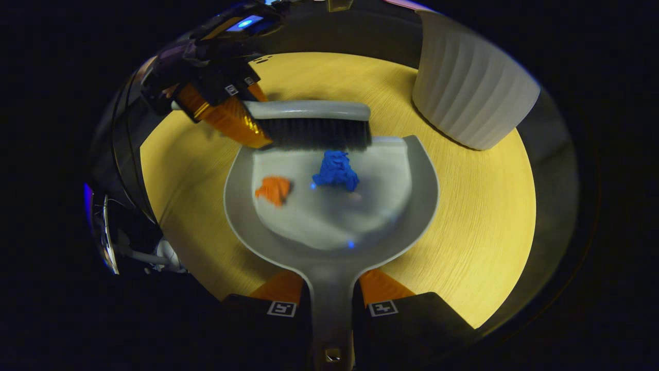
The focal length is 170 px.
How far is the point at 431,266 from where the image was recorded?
0.13 meters

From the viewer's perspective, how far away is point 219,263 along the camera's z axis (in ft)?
0.50

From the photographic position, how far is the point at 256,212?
0.527ft

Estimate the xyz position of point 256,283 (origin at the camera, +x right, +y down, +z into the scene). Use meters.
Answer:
(-0.080, 0.115, 0.138)

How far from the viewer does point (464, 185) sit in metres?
0.15

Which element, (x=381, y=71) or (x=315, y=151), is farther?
(x=381, y=71)

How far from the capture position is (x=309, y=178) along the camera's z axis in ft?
0.56

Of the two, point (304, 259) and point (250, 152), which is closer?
point (304, 259)

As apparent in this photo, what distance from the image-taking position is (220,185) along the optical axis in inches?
7.78

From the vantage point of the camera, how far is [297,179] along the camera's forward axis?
0.17 m

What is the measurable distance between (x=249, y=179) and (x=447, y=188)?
22.7 cm

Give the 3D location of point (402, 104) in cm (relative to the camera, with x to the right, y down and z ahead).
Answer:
(12.2, -16.1, 22.4)

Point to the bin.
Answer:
(471, 98)

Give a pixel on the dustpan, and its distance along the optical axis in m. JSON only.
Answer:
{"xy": [329, 242], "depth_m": 0.146}

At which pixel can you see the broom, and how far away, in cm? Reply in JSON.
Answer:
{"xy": [314, 123], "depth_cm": 15.2}

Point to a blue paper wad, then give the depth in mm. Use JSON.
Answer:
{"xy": [335, 170], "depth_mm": 162}

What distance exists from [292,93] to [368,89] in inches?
5.81

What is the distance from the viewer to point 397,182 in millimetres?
162

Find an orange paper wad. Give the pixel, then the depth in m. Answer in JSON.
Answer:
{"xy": [274, 189], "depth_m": 0.165}

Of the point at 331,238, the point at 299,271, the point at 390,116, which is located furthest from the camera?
the point at 390,116

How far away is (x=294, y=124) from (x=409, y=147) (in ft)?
0.42

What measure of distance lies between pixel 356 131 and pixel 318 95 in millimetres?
165
